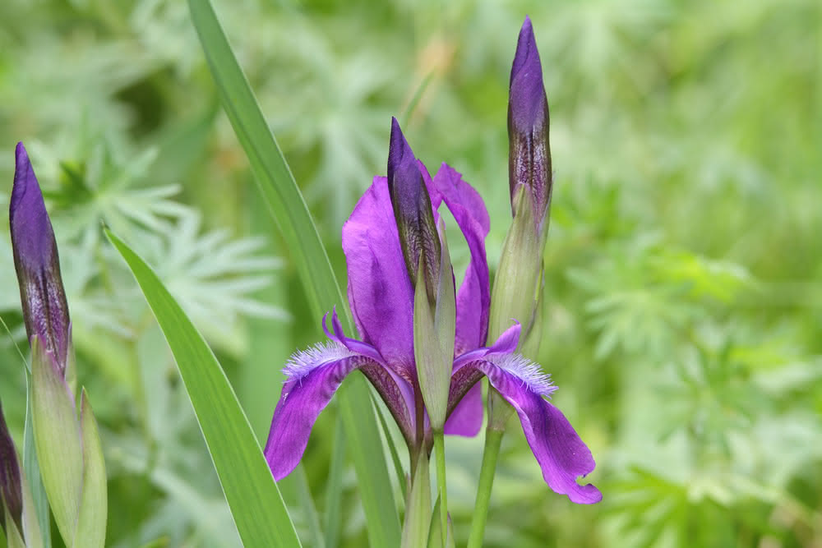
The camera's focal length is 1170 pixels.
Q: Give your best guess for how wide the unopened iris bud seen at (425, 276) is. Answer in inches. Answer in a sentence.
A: To fit around the unopened iris bud seen at (425, 276), the fingers should spread 0.3 inches.
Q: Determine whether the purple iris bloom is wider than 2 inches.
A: Yep.
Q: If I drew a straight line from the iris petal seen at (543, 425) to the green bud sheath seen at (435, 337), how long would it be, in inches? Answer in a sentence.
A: As the crow flies, the iris petal seen at (543, 425) to the green bud sheath seen at (435, 337) is 1.0 inches.
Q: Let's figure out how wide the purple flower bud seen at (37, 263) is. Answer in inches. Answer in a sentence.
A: In reality, the purple flower bud seen at (37, 263) is 0.3 inches wide.
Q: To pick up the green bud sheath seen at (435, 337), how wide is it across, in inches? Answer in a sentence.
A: To grasp the green bud sheath seen at (435, 337), the gripper must open about 0.3 inches.
